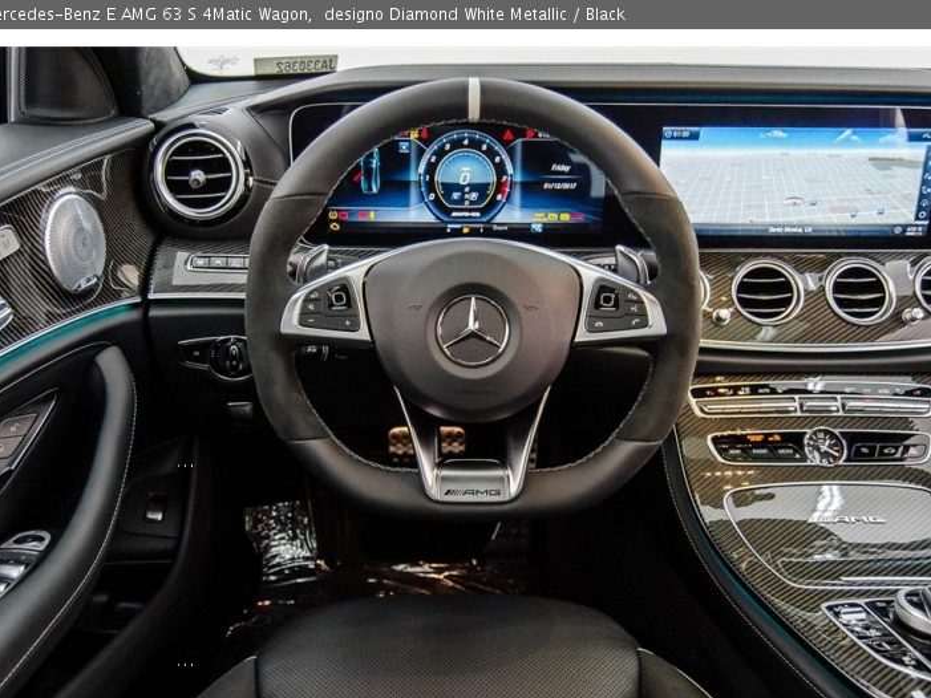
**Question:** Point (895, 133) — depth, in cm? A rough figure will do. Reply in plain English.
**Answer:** Relative to the camera, point (895, 133) sits at a depth of 121 cm.

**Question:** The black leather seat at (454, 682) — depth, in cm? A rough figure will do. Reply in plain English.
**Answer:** Relative to the camera, the black leather seat at (454, 682) sits at a depth of 96 cm.

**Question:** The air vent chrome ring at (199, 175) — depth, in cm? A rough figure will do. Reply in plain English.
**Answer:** Relative to the camera, the air vent chrome ring at (199, 175) sits at a depth of 122 cm.

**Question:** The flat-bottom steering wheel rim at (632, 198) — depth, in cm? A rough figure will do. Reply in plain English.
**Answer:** Relative to the camera, the flat-bottom steering wheel rim at (632, 198) sits at a depth of 92 cm.

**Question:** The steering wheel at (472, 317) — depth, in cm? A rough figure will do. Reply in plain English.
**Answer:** Relative to the camera, the steering wheel at (472, 317) sits at a depth of 95 cm.

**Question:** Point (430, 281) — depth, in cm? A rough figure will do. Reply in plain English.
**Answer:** Relative to the camera, point (430, 281) sits at a depth of 95 cm.

